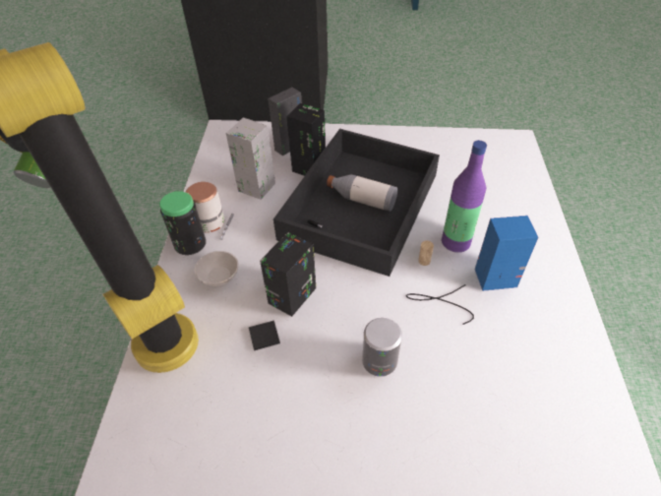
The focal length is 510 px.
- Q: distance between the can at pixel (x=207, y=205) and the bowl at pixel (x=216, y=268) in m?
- 0.151 metres
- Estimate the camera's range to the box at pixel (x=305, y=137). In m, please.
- 1.328 metres
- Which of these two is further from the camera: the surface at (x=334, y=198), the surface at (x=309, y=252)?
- the surface at (x=334, y=198)
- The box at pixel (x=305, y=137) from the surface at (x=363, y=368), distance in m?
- 0.625 metres
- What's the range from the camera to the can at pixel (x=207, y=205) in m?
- 1.226 metres
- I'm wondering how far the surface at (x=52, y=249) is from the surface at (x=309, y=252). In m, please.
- 1.606 metres
